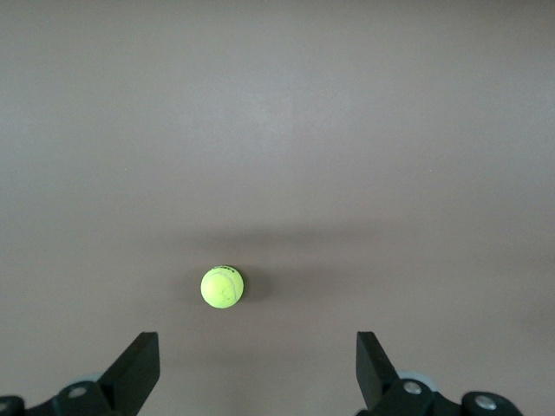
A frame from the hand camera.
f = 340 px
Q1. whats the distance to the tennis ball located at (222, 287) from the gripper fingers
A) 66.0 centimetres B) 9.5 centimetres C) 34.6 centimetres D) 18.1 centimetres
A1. C

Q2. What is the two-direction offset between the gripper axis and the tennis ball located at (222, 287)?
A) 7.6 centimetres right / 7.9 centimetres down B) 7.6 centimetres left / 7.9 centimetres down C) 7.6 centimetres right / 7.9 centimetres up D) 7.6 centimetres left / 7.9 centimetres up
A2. B

